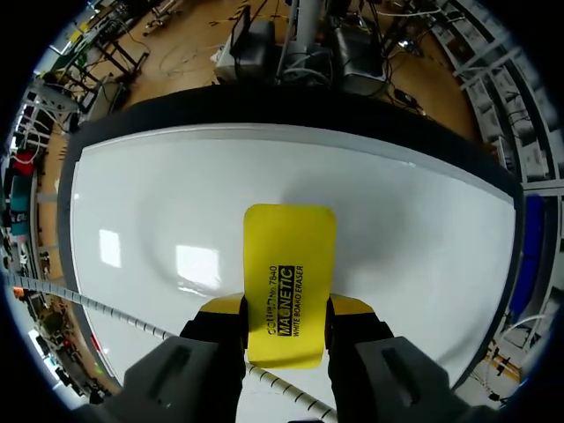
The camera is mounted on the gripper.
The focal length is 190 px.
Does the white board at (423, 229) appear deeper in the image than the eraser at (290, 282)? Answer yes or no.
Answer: yes
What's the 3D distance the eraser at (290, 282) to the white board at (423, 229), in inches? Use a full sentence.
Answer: The direct distance between the eraser at (290, 282) and the white board at (423, 229) works out to 6.3 inches.
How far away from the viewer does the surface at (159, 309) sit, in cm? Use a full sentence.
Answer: In this image, the depth of the surface at (159, 309) is roughly 15.4 centimeters.
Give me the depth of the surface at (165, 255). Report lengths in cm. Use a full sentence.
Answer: Measured from the camera, the surface at (165, 255) is 15.4 centimeters away.
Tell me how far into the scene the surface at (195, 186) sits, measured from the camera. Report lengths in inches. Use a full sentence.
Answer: The surface at (195, 186) sits 6.1 inches from the camera.
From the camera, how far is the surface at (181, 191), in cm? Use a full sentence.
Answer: From where the picture was taken, the surface at (181, 191) is about 15.4 centimeters away.
